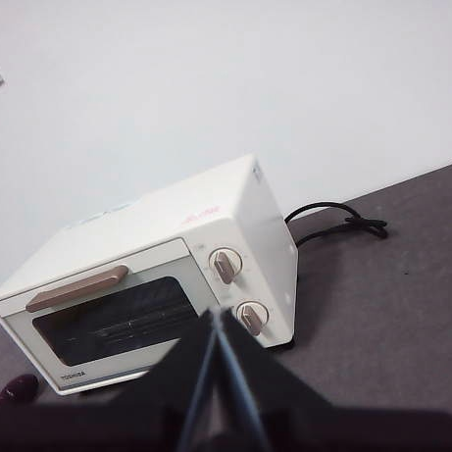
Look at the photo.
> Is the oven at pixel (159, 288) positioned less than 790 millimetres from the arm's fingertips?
yep
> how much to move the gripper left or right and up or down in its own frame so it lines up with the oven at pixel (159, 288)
left: 72 millimetres and down: 179 millimetres
